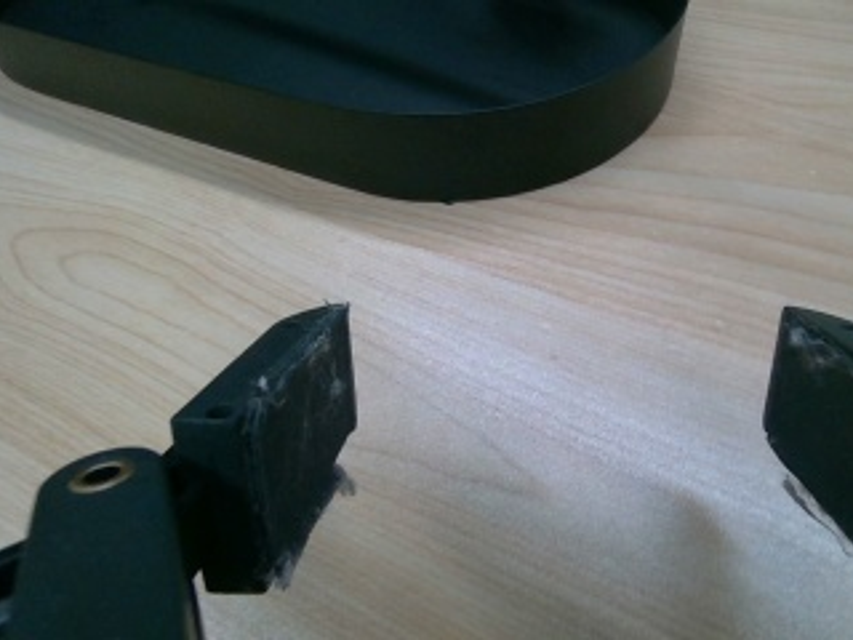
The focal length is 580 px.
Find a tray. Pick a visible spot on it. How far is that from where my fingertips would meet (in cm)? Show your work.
Where the fingertips would meet: pixel (559, 353), depth ≈ 11.2 cm
Tray: pixel (339, 108), depth ≈ 15.4 cm
Ahead = object depth − fingertip depth = 15.4 − 11.2 = 4.2 cm
Right of the fingertips ≈ -5.5 cm
Down from the fingertips ≈ -6.3 cm
Total distance = √(ahead² + right² + down²) = √(4.2² + (-5.5)² + (-6.3)²) = 9.4 cm
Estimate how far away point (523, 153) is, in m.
0.162
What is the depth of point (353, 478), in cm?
12.5
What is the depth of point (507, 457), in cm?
12.6
